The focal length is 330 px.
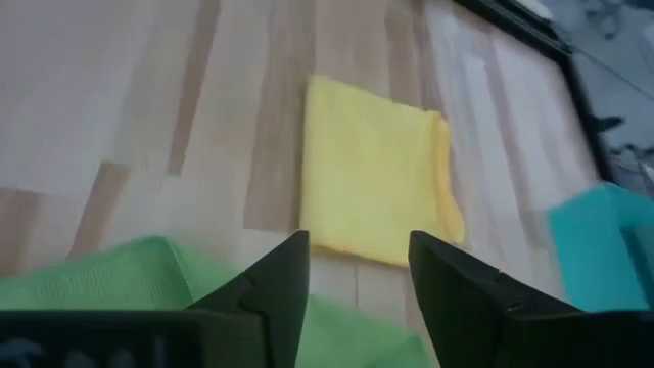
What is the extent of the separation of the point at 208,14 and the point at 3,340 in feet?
0.973

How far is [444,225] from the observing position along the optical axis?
0.299 metres

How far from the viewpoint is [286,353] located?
0.244 ft

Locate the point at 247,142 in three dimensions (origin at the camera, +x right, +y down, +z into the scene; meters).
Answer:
(-0.060, -0.032, 0.246)

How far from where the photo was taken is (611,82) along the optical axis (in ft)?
2.107

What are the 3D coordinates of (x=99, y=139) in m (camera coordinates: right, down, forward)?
(-0.140, -0.028, 0.200)

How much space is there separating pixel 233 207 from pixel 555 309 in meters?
0.195

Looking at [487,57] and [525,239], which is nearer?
[525,239]

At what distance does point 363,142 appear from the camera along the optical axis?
298mm

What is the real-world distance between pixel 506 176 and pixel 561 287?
13.5 centimetres

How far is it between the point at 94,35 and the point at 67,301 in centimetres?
17.4

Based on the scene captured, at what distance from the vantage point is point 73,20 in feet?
0.721

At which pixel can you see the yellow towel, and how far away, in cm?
(373,175), 29.0 cm

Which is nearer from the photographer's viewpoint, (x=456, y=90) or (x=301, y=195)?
(x=301, y=195)

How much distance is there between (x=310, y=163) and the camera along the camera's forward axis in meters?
0.265

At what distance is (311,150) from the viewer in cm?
27.0

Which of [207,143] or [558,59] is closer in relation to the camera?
[207,143]

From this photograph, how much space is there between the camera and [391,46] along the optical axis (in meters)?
0.379
